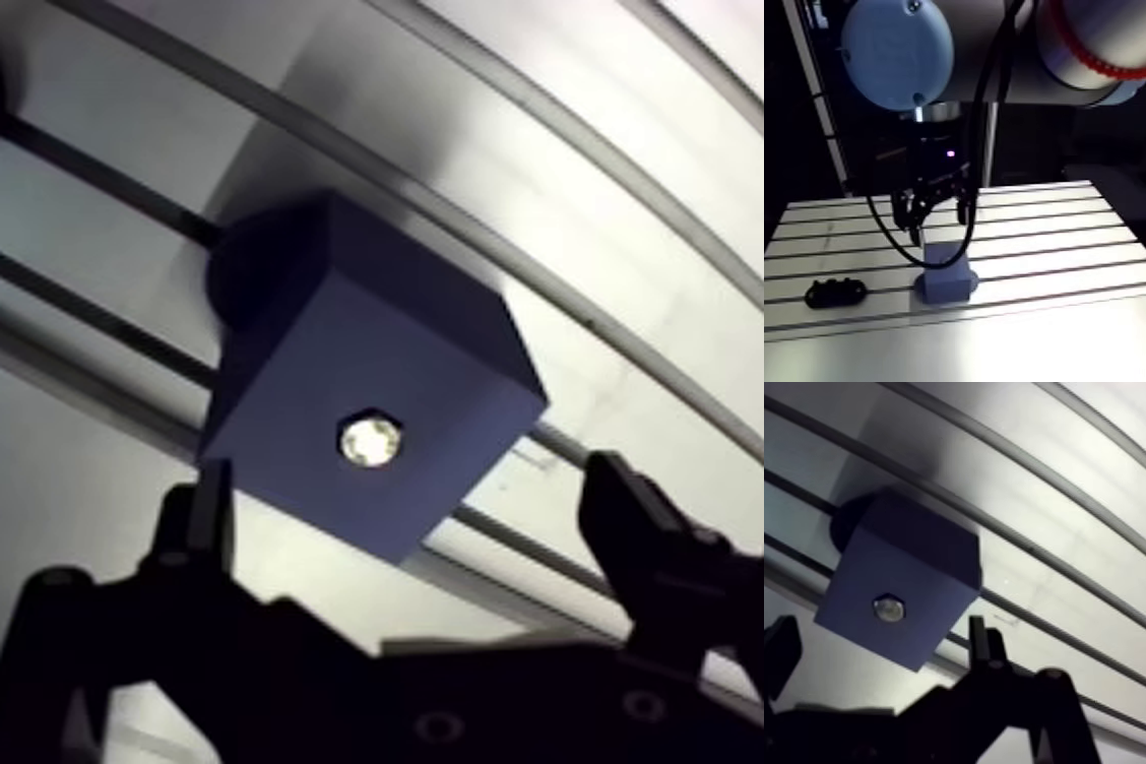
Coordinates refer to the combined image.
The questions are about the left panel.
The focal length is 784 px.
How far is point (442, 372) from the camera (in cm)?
20.6
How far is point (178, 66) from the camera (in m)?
0.24
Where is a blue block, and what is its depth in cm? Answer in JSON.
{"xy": [311, 336], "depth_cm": 20.3}
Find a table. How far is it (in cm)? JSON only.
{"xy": [758, 245], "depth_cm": 24.8}
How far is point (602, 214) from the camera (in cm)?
24.8
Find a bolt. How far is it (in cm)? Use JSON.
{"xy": [368, 437], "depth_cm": 21.7}
